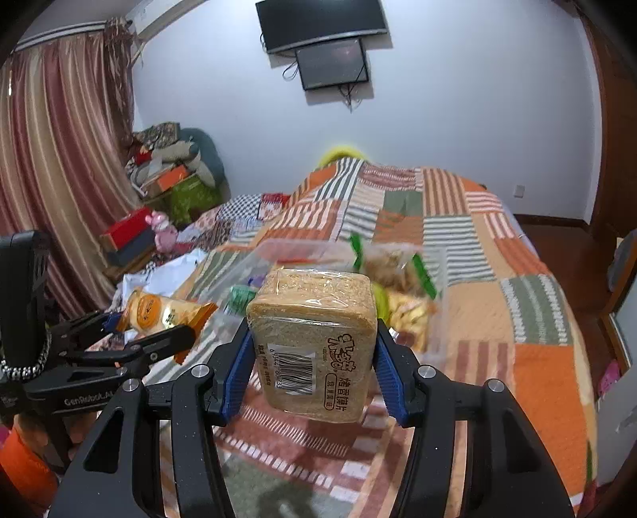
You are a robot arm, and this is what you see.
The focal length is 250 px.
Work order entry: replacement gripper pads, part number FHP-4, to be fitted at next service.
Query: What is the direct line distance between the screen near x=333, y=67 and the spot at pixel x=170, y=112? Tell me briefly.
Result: 133 centimeters
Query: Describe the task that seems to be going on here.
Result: Picking up and moving packaged food
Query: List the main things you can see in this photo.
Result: Gripper jaws, wrapped food packages, clear plastic container, patchwork bedspread, wall-mounted screens, curtain, pink toy
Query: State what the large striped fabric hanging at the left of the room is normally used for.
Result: Covering a window
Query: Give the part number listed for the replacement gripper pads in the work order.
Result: The part number is FHP-4.
